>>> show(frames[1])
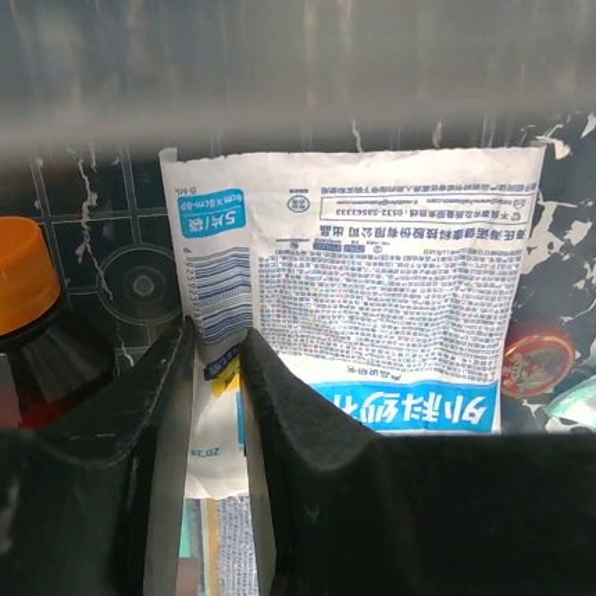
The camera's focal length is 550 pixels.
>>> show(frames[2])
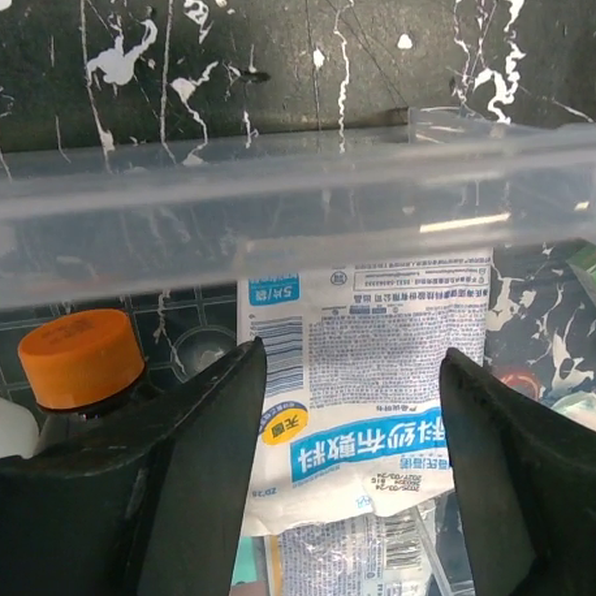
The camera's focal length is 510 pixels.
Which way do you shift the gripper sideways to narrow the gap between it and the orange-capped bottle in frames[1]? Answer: Left.
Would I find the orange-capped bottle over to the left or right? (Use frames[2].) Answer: Left.
